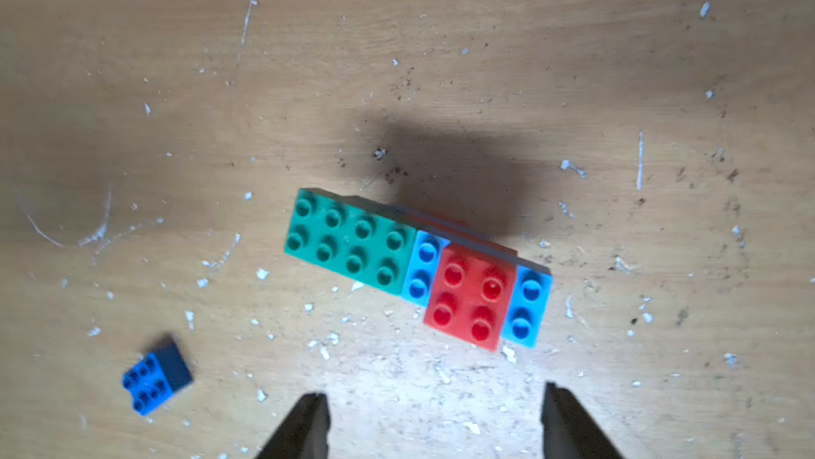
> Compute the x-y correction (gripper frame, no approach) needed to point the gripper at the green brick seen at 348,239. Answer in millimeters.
37 millimeters to the left, 27 millimeters down
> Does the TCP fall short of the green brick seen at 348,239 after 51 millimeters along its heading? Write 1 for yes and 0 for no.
1
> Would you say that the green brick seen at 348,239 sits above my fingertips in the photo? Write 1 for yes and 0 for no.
1
